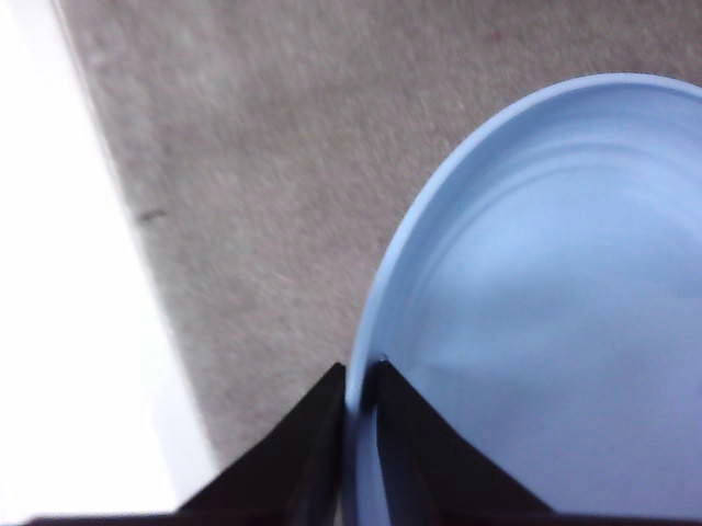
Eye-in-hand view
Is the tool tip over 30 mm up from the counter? Yes
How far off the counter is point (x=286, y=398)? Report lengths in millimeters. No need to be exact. 0 mm
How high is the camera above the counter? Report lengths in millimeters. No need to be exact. 172 mm
